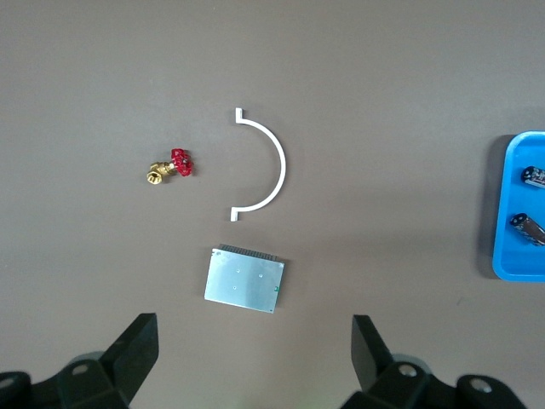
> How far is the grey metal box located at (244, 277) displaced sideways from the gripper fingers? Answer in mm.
It's 45 millimeters to the left.
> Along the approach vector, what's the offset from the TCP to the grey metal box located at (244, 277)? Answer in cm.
42.2 centimeters along the approach axis.
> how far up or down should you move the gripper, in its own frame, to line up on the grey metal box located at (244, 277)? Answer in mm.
Shift 99 millimeters down.
